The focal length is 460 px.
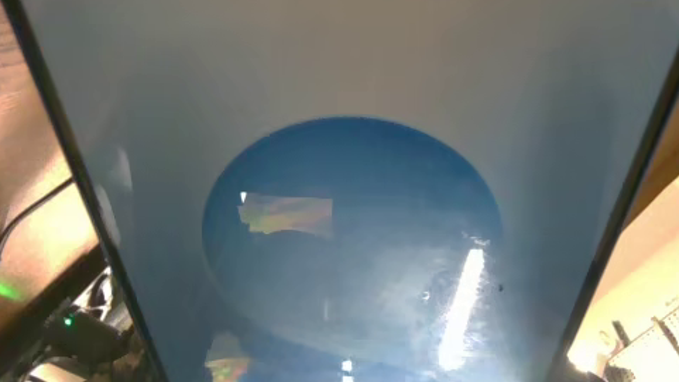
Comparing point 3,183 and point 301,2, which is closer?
point 301,2

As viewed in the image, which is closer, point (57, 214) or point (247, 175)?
point (247, 175)

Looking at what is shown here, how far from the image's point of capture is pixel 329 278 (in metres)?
0.07

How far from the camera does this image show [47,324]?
497 millimetres

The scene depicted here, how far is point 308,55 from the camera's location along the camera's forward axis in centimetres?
5.8

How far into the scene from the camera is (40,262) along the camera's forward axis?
460mm

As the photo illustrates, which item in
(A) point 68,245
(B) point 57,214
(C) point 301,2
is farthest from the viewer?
(A) point 68,245

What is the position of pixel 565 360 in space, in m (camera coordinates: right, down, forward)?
(0.042, 0.031, 0.081)

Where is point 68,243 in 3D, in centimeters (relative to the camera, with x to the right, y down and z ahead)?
(-29.0, 5.7, 50.0)

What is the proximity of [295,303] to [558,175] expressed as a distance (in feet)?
0.15

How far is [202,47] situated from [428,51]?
28mm

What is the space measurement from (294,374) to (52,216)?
43.4cm

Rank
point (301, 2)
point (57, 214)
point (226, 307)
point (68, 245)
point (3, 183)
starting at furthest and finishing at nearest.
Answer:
point (68, 245)
point (57, 214)
point (3, 183)
point (226, 307)
point (301, 2)

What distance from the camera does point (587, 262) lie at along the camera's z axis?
7.0 cm

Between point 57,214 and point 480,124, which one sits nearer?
point 480,124

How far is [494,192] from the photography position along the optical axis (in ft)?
0.21

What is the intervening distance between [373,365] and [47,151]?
36.6cm

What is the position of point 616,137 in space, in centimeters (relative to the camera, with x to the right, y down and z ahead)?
(3.8, -0.7, 6.1)

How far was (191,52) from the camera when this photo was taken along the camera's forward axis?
0.194 ft

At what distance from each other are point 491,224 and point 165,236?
0.05 m

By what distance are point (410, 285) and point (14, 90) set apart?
12.22 inches

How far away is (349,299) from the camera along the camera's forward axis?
0.07 m

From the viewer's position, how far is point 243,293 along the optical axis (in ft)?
0.25
